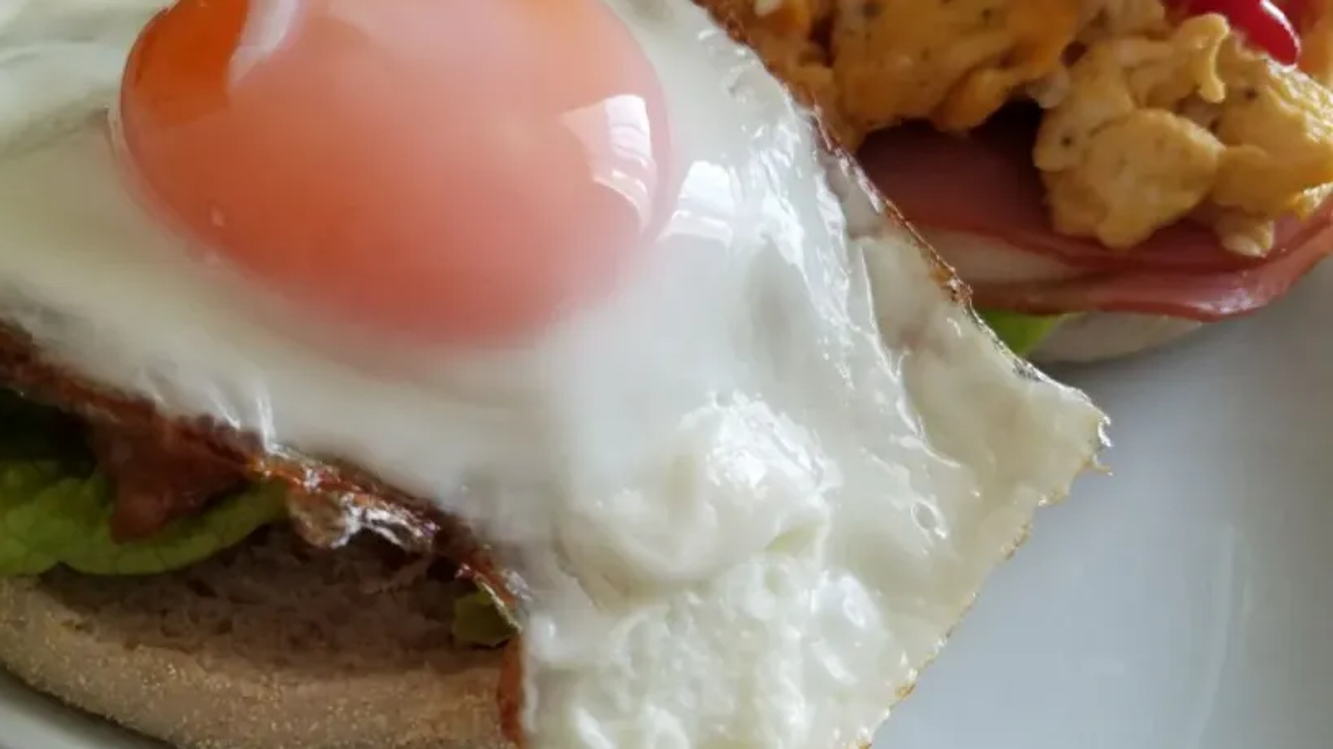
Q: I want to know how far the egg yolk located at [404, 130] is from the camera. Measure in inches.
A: 6.4
